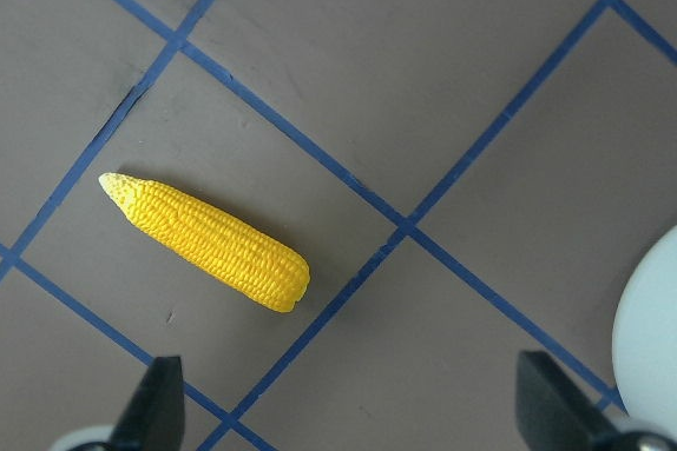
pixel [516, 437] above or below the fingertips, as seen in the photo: Below.
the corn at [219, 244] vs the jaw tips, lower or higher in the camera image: Higher.
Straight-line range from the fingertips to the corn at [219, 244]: 0.27 m.
